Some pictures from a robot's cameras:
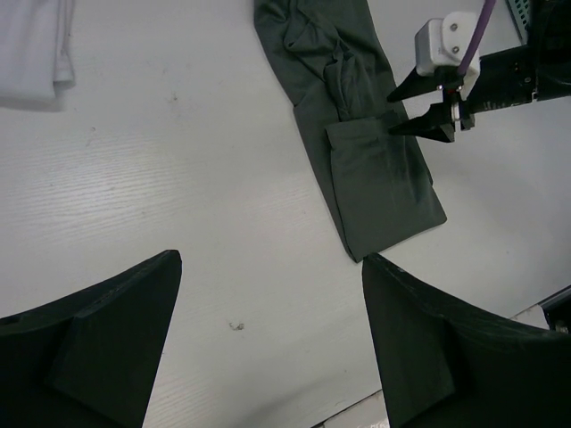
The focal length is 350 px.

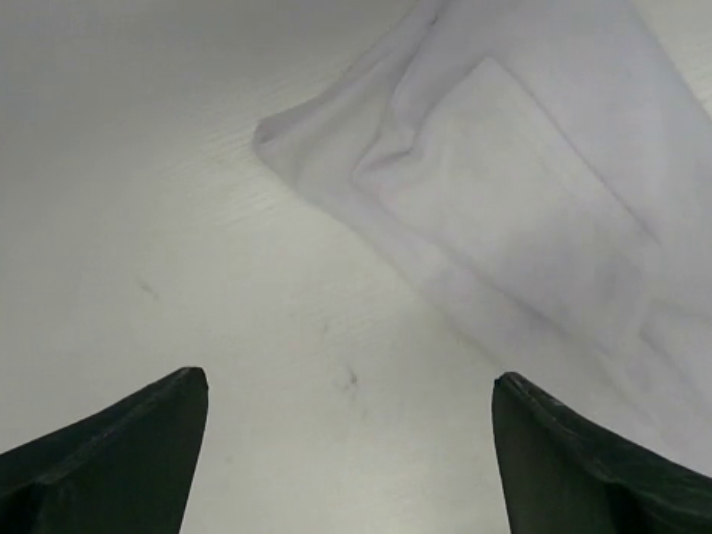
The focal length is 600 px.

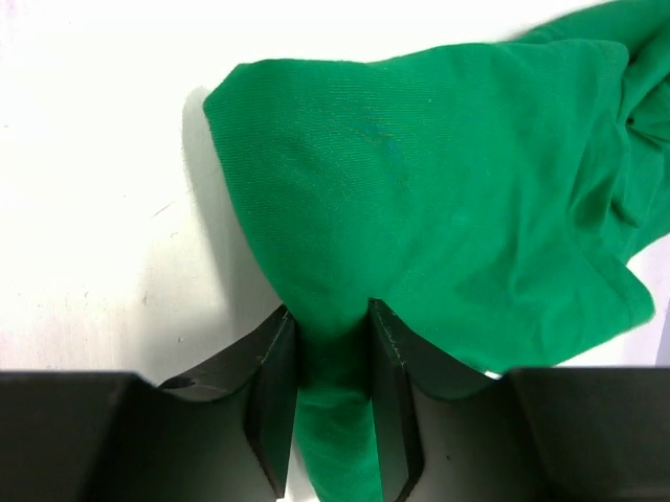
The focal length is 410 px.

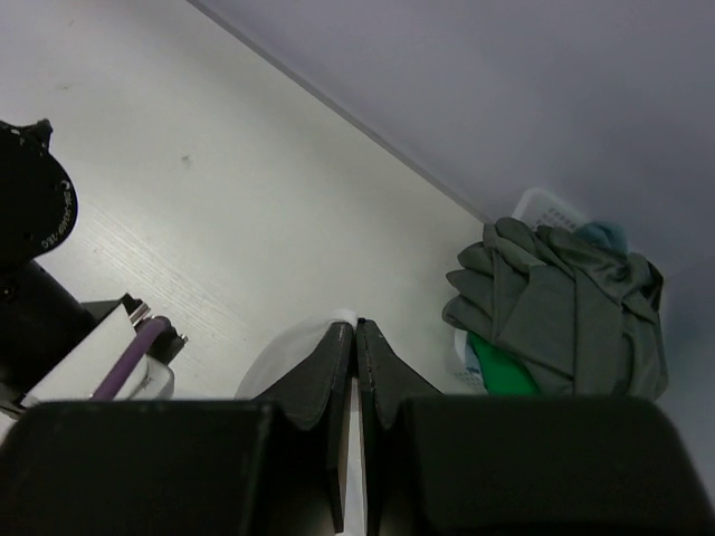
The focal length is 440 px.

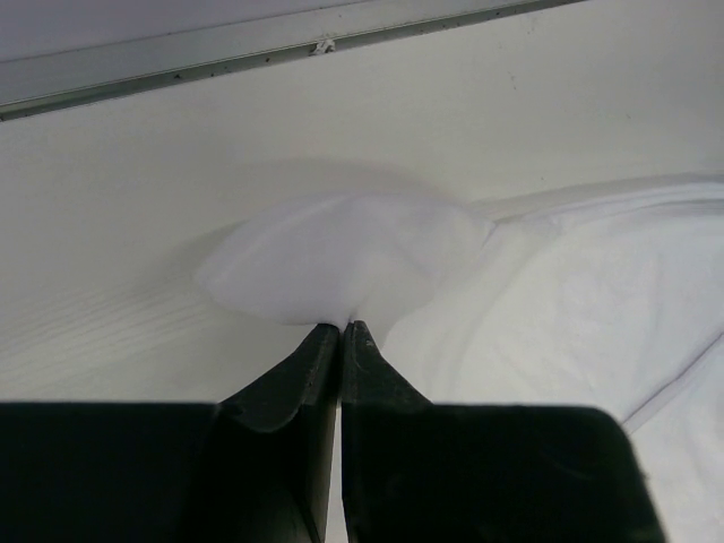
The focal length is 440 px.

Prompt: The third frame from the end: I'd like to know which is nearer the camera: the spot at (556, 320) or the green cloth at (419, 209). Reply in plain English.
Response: Checking the spot at (556, 320) against the green cloth at (419, 209), the one with less depth is the green cloth at (419, 209).

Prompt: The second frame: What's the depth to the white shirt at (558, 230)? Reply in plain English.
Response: The z-distance from the camera to the white shirt at (558, 230) is 324 mm.

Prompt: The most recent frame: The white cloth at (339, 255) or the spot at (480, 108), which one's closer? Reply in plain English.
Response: When the spot at (480, 108) and the white cloth at (339, 255) are compared by distance to the camera, the closer is the white cloth at (339, 255).

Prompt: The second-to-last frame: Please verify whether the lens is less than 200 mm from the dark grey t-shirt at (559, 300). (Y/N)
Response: N

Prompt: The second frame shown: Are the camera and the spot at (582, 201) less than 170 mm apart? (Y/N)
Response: N

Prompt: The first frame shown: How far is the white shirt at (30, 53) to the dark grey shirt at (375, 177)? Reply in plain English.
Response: The real-world distance between the white shirt at (30, 53) and the dark grey shirt at (375, 177) is approximately 405 mm.

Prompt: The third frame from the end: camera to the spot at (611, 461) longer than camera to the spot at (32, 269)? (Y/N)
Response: N

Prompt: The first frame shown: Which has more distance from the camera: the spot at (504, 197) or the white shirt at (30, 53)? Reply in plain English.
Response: Comparing how far the white shirt at (30, 53) and the spot at (504, 197) are from the camera, the farther is the spot at (504, 197).

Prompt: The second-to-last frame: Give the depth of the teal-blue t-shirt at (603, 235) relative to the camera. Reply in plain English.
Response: The distance from the camera to the teal-blue t-shirt at (603, 235) comes out to 651 mm.

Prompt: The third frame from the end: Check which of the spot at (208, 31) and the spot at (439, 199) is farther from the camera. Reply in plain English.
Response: Given the spot at (208, 31) and the spot at (439, 199), the farther one from the lens is the spot at (439, 199).

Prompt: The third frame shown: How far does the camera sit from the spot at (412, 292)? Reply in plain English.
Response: Seen from the camera, the spot at (412, 292) lies at a depth of 163 mm.

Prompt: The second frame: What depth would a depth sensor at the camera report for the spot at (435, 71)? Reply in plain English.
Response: The range from the camera to the spot at (435, 71) is 322 mm.

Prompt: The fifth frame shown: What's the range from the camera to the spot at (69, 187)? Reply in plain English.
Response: The distance between the lens and the spot at (69, 187) is 207 mm.

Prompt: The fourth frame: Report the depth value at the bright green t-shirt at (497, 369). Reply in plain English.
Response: The z-distance from the camera to the bright green t-shirt at (497, 369) is 458 mm.

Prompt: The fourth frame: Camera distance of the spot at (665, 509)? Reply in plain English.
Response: The distance from the camera to the spot at (665, 509) is 28 mm.

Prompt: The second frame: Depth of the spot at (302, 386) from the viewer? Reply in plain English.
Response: The spot at (302, 386) sits 352 mm from the camera.

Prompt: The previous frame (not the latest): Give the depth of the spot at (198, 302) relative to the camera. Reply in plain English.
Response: In camera coordinates, the spot at (198, 302) has a depth of 528 mm.

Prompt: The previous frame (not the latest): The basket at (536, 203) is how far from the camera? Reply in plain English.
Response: From where the picture was taken, the basket at (536, 203) is about 669 mm away.

